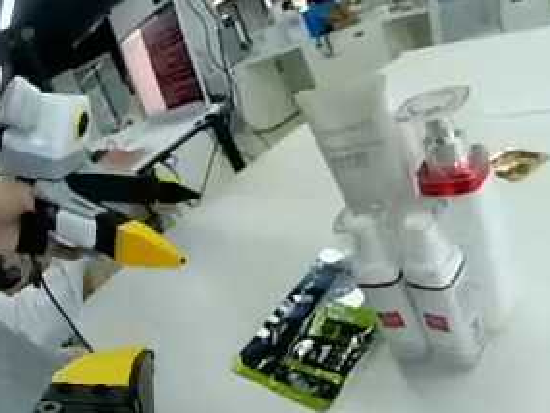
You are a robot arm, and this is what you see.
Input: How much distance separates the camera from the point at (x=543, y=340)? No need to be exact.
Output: 0.21 meters
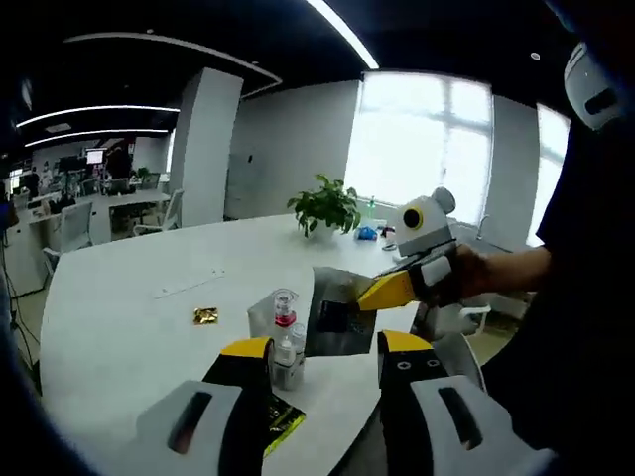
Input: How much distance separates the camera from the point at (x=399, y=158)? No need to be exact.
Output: 2.25 meters
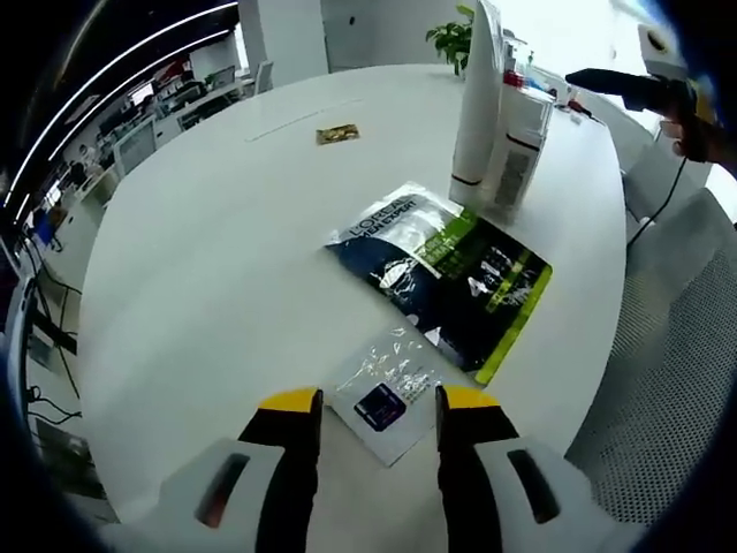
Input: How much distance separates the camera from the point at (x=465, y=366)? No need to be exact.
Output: 0.13 meters
